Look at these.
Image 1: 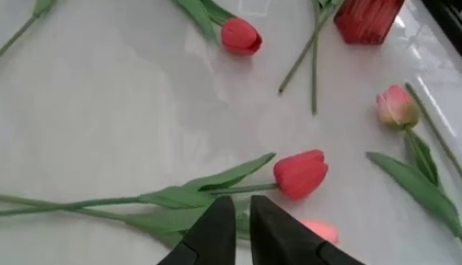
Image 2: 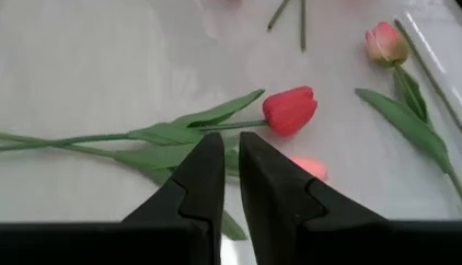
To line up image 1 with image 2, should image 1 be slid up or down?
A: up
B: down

A

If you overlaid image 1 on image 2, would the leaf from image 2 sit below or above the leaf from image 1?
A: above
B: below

A

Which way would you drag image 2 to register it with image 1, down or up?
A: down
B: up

A

